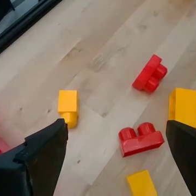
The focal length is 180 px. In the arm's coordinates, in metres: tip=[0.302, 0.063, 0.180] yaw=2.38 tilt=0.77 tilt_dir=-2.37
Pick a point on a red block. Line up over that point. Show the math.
Red block: pixel (140, 138)
Going straight down, the gripper lands at: (102, 160)
Offset right in the image ≈ 0.057 m
Offset up in the image ≈ 0.029 m
Image right, in the arm's axes = (cos(yaw), sin(yaw)) = (cos(2.38), sin(2.38)) = (-0.724, 0.690)
Image up, in the arm's axes = (-sin(yaw), cos(yaw)) = (-0.690, -0.724)
Move = offset right * image right + offset up * image up = 0.057 * (-0.724, 0.690) + 0.029 * (-0.690, -0.724) = (-0.061, 0.018) m
Goal = tip + move = (0.302, 0.063) + (-0.061, 0.018) = (0.241, 0.081) m
Length of the move = sqrt((-0.061)^2 + 0.018^2) = 0.064 m
Lined up already (within 0.02 m)? 0.064 >= 0.02, so no
